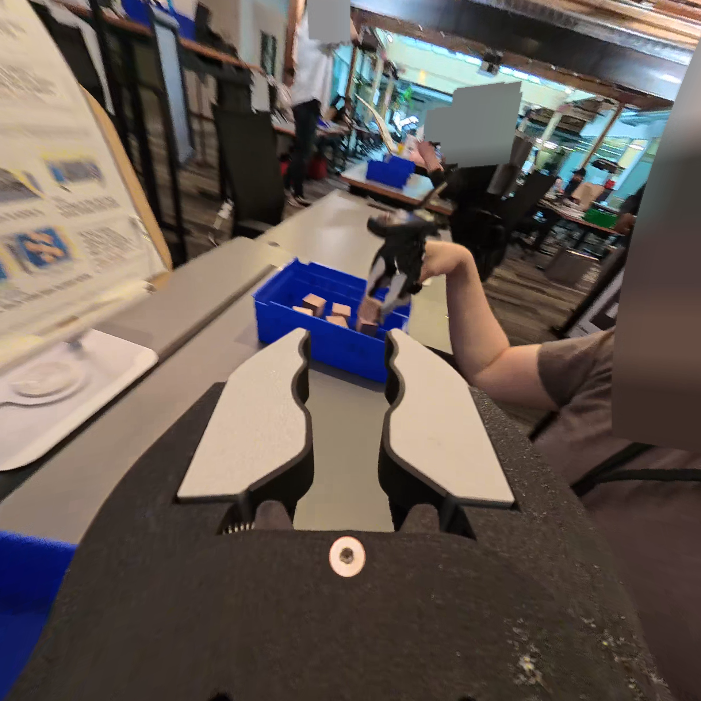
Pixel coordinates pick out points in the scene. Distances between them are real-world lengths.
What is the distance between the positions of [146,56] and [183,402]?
6767 millimetres

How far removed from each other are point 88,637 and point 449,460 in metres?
0.069

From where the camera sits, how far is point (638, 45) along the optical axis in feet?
12.919

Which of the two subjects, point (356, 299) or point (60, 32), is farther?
point (60, 32)

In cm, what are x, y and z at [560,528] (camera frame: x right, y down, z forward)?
(4.2, 3.5, 5.8)

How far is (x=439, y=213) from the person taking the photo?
73.76 inches

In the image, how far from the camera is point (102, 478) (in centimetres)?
33.3

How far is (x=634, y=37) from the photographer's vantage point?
12.740 feet

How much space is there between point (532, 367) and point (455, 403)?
0.470 metres

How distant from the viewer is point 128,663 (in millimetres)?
38

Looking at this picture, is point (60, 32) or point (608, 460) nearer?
point (608, 460)

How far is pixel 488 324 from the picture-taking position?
1.791 ft

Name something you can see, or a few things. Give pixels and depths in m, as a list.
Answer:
- printed instruction board [57,182]: 0.301 m

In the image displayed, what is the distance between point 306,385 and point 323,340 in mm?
428

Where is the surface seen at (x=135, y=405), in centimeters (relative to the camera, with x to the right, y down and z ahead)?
(-30.0, 7.7, 41.1)

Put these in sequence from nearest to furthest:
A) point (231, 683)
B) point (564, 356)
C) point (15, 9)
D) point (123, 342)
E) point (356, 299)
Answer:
point (231, 683), point (15, 9), point (564, 356), point (123, 342), point (356, 299)

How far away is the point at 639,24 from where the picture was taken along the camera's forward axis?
3.796 meters

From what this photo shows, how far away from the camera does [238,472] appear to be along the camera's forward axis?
6.6cm
